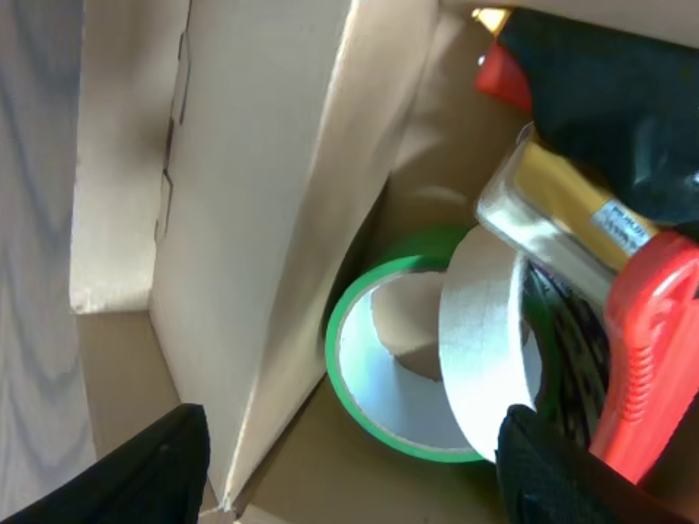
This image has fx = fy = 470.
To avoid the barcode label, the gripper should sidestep left.
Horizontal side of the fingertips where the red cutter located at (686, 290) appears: right
